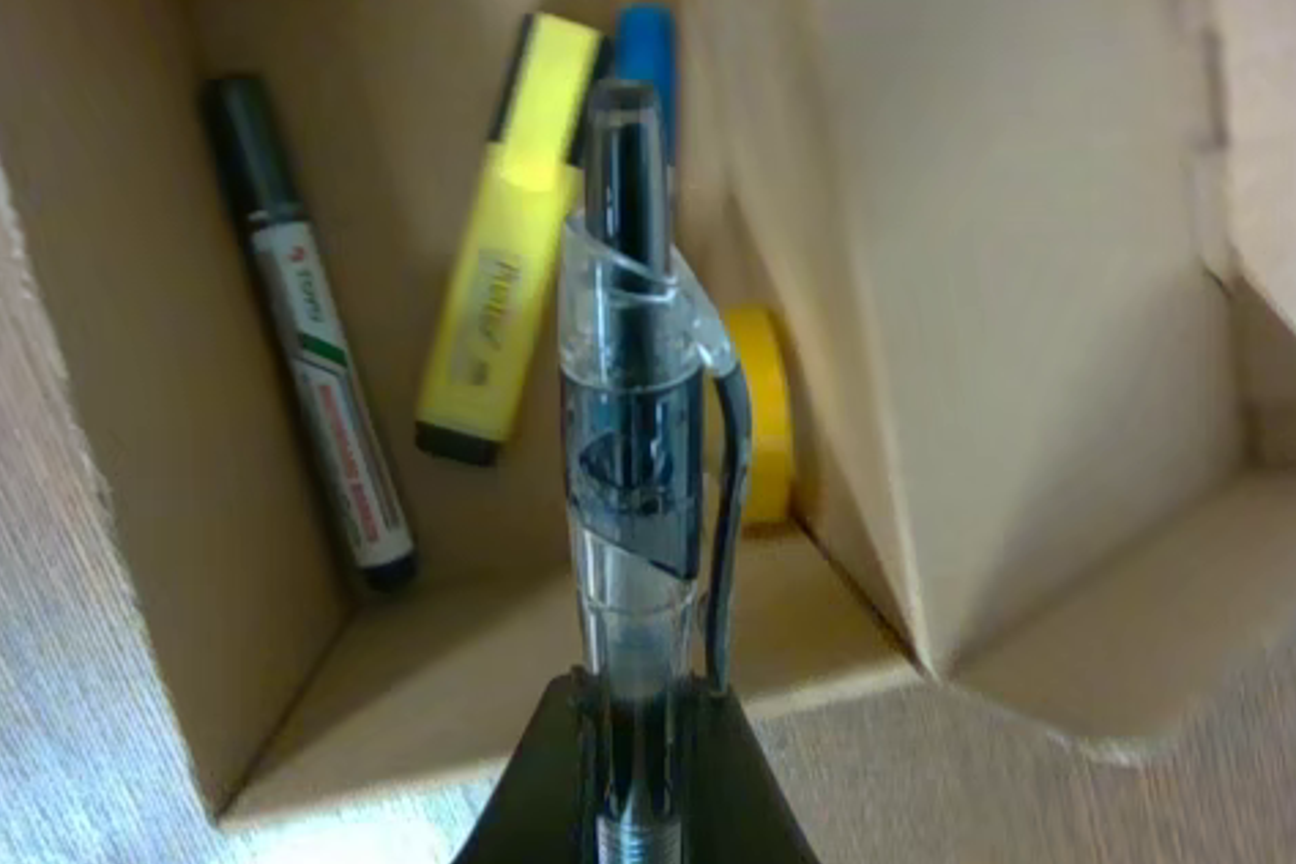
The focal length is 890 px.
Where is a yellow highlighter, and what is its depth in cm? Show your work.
Position in the image: (529, 181)
Edges: (453, 457), (573, 22)
Size in pixels = sqrt((573 - 453)^2 + (457 - 22)^2) = 451 px
Actual size ≈ 11.7 cm
Depth = focal length * actual size / size in pixels = 890 * 11.7 / 451 = 23.1 cm
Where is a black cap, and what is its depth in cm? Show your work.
Position in the image: (261, 192)
Edges: (222, 77), (270, 219)
Size in pixels = sqrt((270 - 222)^2 + (219 - 77)^2) = 150 px
Actual size ≈ 3.7 cm
Depth = focal length * actual size / size in pixels = 890 * 3.7 / 150 = 22.0 cm
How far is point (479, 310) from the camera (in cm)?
23.3
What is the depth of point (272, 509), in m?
0.21
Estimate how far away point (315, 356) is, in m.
0.23
